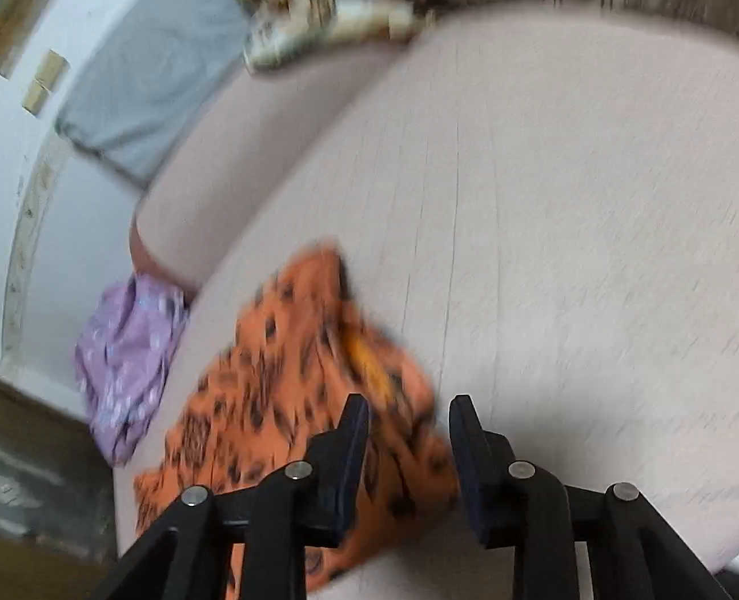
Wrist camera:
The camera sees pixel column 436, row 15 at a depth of 484 millimetres.
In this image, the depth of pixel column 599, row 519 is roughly 57 millimetres.
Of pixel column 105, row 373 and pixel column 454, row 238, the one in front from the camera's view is pixel column 454, row 238.
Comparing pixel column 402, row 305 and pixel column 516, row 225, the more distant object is pixel column 402, row 305.
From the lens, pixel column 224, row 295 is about 545 millimetres away.
